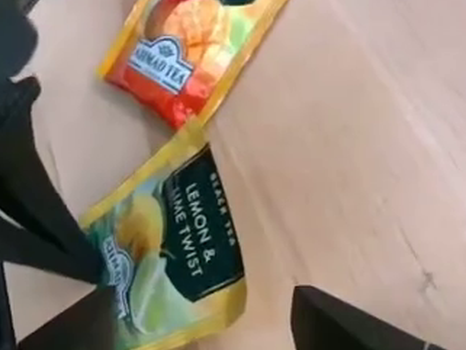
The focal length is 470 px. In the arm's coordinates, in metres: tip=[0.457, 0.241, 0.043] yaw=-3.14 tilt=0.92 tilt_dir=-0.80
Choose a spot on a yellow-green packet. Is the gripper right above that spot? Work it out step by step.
Yellow-green packet: at (157, 228)
Where the gripper would land: (297, 312)
Error right in the image ≈ -0.049 m
Error up in the image ≈ 0.032 m
Image right, in the arm's axes = (cos(yaw), sin(yaw)) = (cos(-3.14), sin(-3.14)) = (-1.000, -0.002)
Image up, in the arm's axes = (-sin(yaw), cos(yaw)) = (0.002, -1.000)
Move = error right × image right + error up × image up = -0.049 × (-1.000, -0.002) + 0.032 × (0.002, -1.000) = (0.049, -0.032) m
New position = tip + move = (0.457, 0.241) + (0.049, -0.032) = (0.506, 0.209) m
Length of the move = √(0.049² + (-0.032)²) = 0.059 m
Lined up (within 0.02 m)? 0.059 ≥ 0.02, so no
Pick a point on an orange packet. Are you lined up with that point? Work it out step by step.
Orange packet: at (209, 3)
Where the gripper would land: (297, 312)
Error right in the image ≈ -0.023 m
Error up in the image ≈ 0.115 m
Image right, in the arm's axes = (cos(yaw), sin(yaw)) = (cos(-3.14), sin(-3.14)) = (-1.000, -0.002)
Image up, in the arm's axes = (-sin(yaw), cos(yaw)) = (0.002, -1.000)
Move = error right × image right + error up × image up = -0.023 × (-1.000, -0.002) + 0.115 × (0.002, -1.000) = (0.023, -0.115) m
New position = tip + move = (0.457, 0.241) + (0.023, -0.115) = (0.480, 0.126) m
Length of the move = √(0.023² + (-0.115)²) = 0.117 m
Lined up (within 0.02 m)? 0.117 ≥ 0.02, so no
